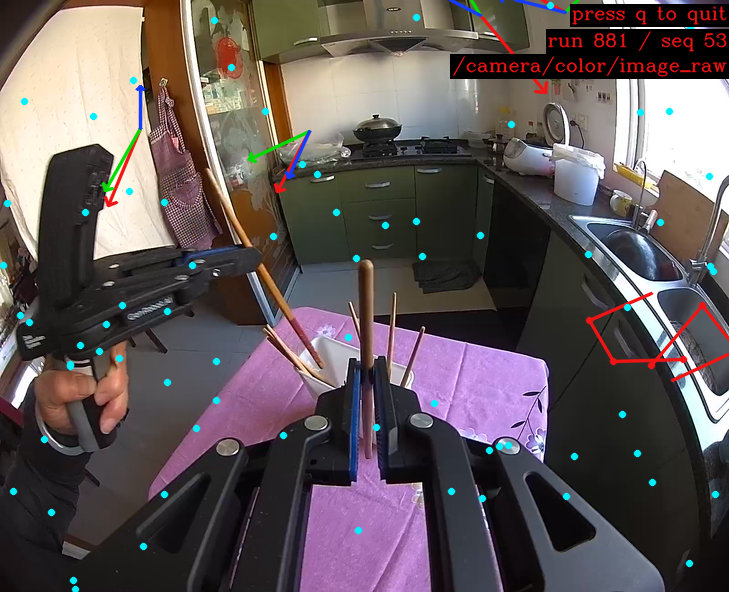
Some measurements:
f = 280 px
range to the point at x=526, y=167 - 107.4 centimeters.
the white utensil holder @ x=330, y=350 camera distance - 37.3 centimeters.
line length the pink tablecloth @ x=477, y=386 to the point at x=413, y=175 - 142.3 centimeters.
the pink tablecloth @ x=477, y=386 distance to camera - 44.7 centimeters.
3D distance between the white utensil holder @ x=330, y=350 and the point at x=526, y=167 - 129.9 centimeters.
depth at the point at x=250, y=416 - 45.3 centimeters.
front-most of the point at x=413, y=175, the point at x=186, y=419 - The point at x=186, y=419.
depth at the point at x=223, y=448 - 6.5 centimeters.
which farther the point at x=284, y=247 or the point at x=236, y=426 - The point at x=284, y=247.
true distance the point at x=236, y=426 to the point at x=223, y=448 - 46.0 centimeters.
